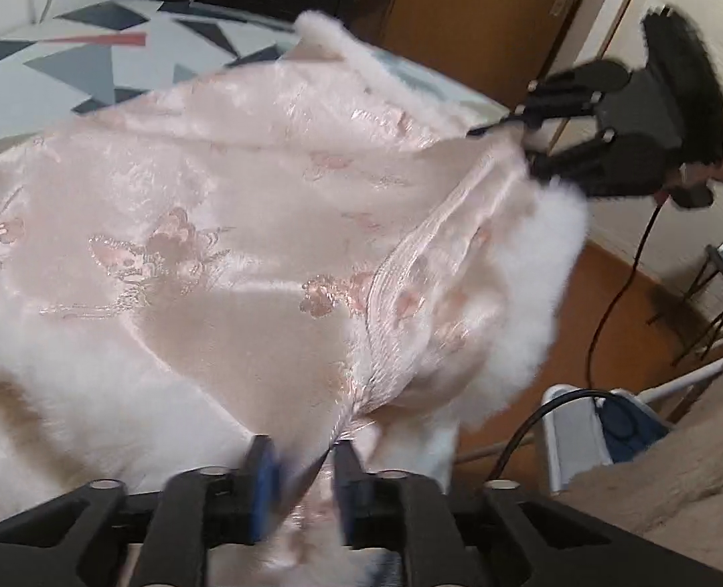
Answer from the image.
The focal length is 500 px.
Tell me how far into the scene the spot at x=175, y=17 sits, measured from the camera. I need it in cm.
About 57.8 cm.
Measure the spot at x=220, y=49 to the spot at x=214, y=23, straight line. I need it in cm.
I'd say 11.5 cm.
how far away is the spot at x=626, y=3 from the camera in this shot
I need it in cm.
Roughly 134.8 cm from the viewpoint.
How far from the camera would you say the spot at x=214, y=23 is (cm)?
59.9 cm.
